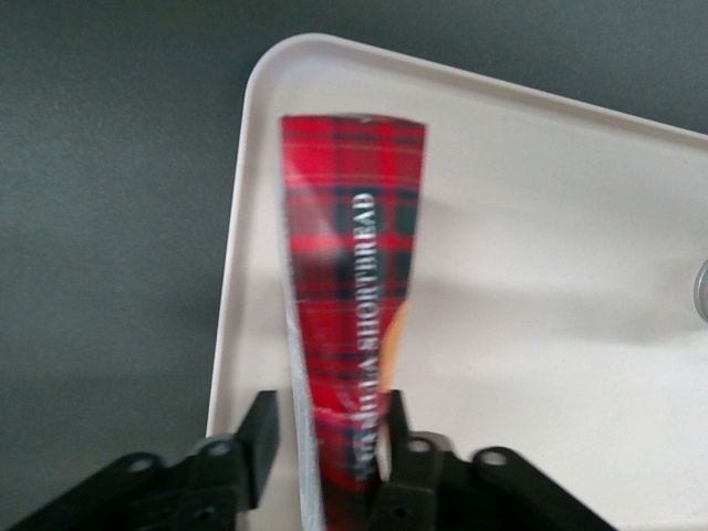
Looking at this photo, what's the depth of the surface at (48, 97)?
18.3 cm
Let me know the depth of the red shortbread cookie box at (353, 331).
10.5 cm
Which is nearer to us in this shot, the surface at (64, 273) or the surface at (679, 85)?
the surface at (64, 273)
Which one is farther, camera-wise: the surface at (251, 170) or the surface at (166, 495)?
the surface at (251, 170)
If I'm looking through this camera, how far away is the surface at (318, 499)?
12.5 cm
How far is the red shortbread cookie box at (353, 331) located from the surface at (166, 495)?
6.1 cm
